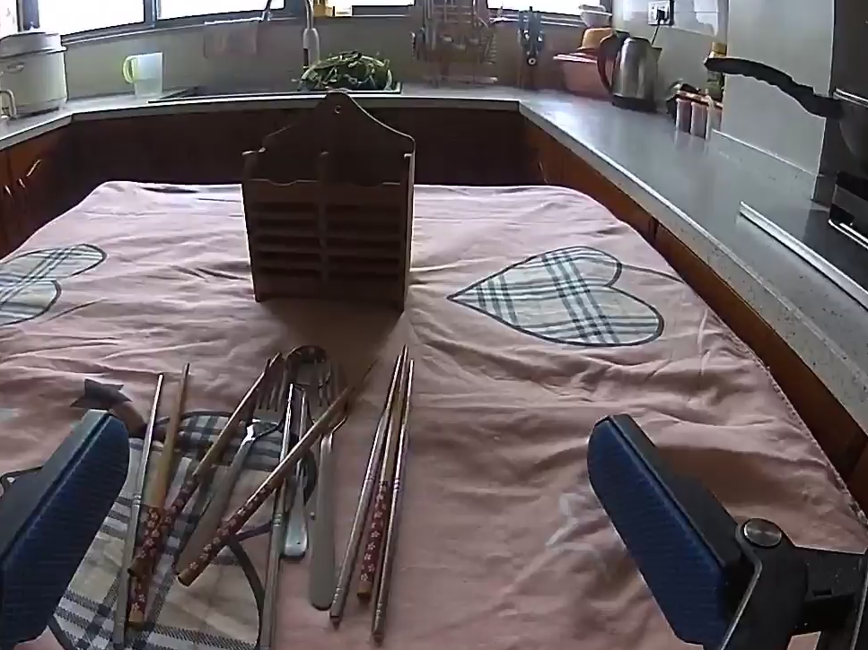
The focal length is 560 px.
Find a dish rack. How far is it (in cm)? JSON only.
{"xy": [325, 185], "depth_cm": 43.8}
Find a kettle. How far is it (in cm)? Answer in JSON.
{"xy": [624, 59], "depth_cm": 131.2}
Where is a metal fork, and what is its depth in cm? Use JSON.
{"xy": [265, 419], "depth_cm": 35.0}
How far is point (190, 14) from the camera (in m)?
2.17
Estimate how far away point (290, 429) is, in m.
0.34
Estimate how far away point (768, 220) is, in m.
0.46
